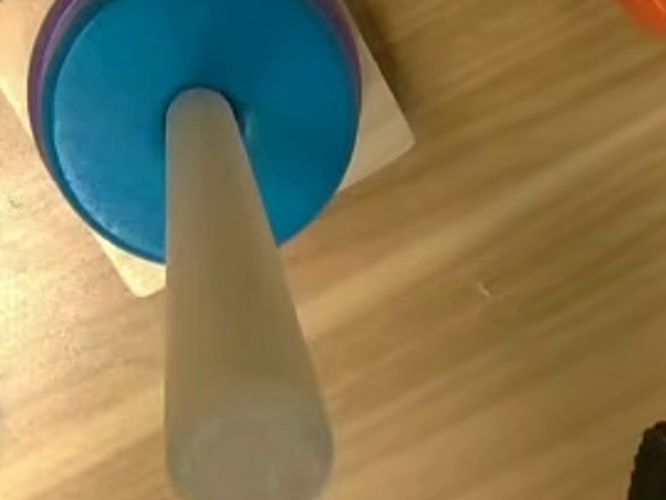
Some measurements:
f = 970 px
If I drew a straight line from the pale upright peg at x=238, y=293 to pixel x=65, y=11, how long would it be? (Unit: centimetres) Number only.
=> 11.8
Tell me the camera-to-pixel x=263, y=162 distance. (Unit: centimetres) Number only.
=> 20.4
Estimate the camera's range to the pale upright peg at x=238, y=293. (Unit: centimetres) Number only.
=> 11.0
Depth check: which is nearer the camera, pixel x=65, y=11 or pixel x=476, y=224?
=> pixel x=65, y=11
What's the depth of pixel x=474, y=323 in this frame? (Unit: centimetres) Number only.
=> 29.1
